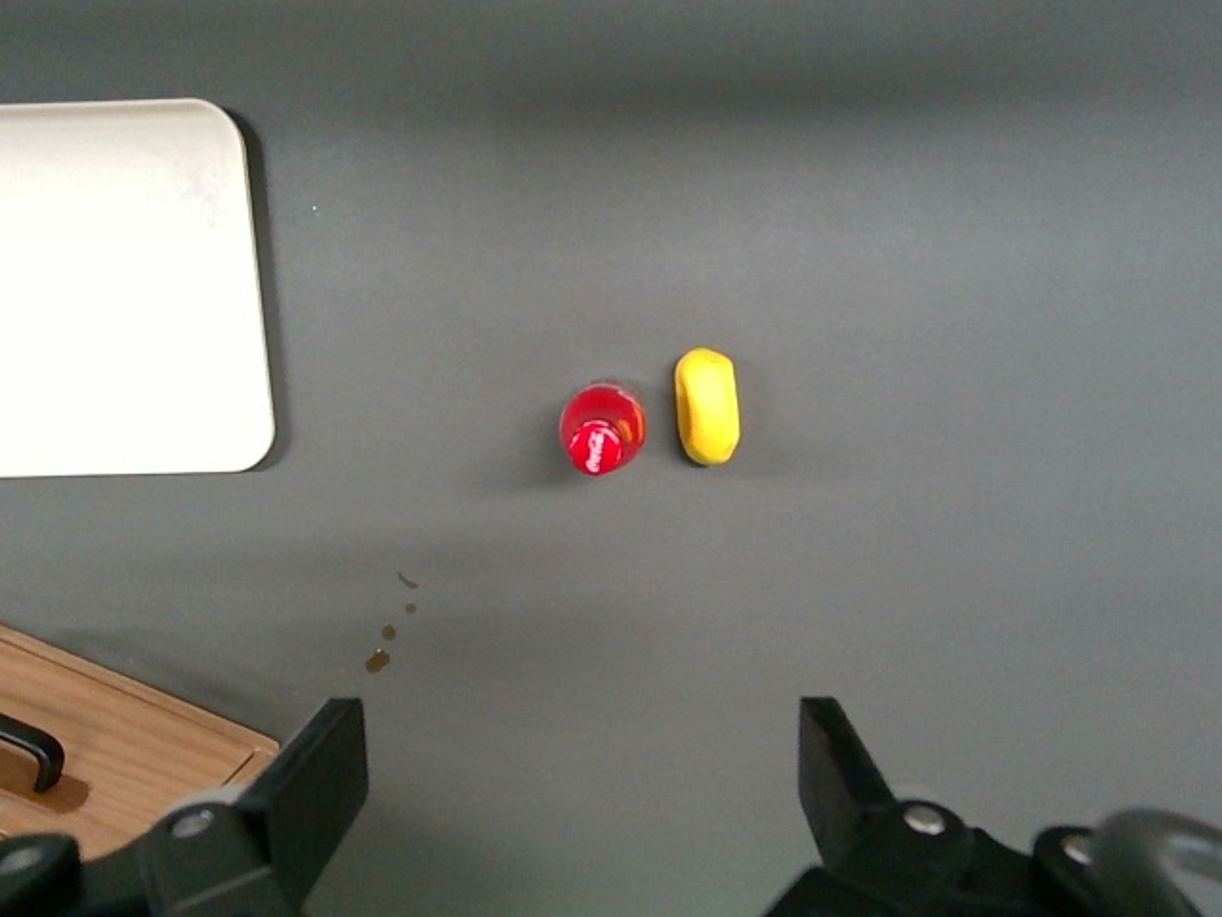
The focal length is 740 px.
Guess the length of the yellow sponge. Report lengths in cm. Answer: About 8.2 cm
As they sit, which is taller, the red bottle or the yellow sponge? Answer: The red bottle
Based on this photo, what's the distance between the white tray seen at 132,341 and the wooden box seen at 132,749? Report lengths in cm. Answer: About 30.2 cm
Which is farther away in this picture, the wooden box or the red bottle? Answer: The wooden box
